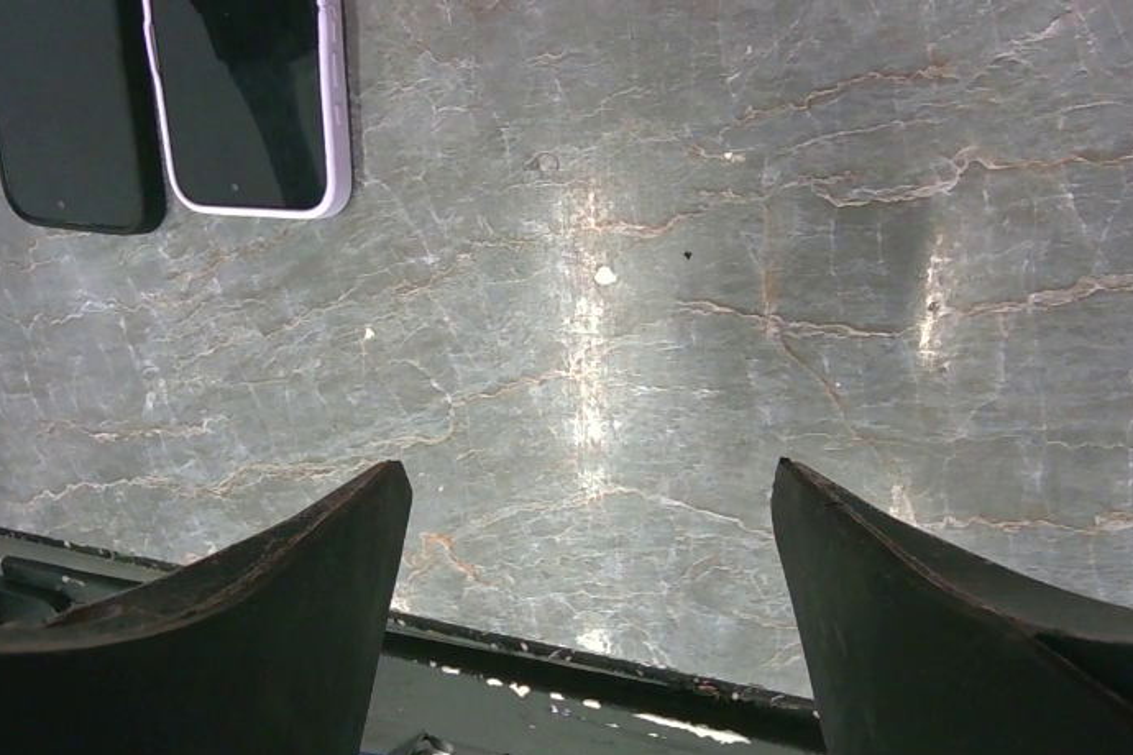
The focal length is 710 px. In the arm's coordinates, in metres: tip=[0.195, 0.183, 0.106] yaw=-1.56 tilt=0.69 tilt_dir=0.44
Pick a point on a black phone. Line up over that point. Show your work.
Black phone: at (56, 48)
Going straight down, the gripper lands at: (685, 375)
Error right in the image ~ -0.241 m
Error up in the image ~ 0.117 m
Image right, in the arm's axes = (cos(yaw), sin(yaw)) = (cos(-1.56), sin(-1.56)) = (0.011, -1.000)
Image up, in the arm's axes = (-sin(yaw), cos(yaw)) = (1.000, 0.011)
Move = error right * image right + error up * image up = -0.241 * (0.011, -1.000) + 0.117 * (1.000, 0.011) = (0.114, 0.242) m
Goal = tip + move = (0.195, 0.183) + (0.114, 0.242) = (0.309, 0.425) m
Distance to move = sqrt(0.114**2 + 0.242**2) = 0.268 m
Lined up to begin with (within 0.02 m)? 0.268 >= 0.02, so no
